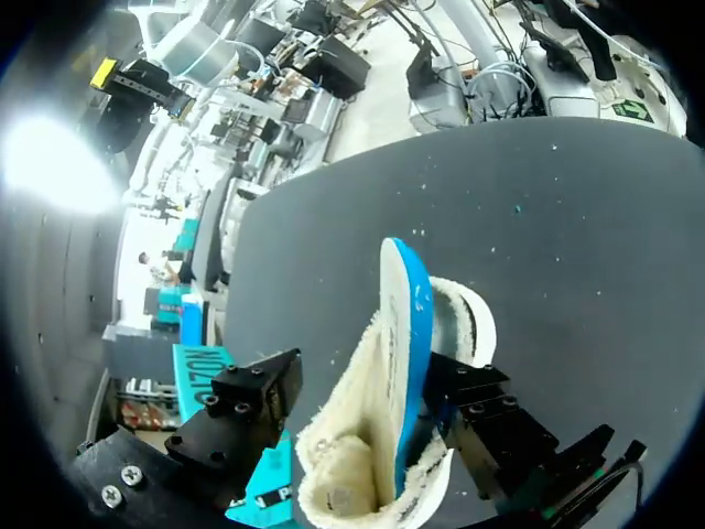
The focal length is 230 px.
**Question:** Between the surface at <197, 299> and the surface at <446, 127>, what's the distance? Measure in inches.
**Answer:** 63.9

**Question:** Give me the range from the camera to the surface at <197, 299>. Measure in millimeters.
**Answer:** 1200

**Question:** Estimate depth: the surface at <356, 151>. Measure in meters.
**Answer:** 1.465

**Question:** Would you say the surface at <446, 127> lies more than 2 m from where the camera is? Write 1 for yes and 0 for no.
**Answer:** 0

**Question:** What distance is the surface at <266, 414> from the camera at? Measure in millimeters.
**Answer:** 66

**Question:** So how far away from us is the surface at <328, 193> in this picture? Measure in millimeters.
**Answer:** 301

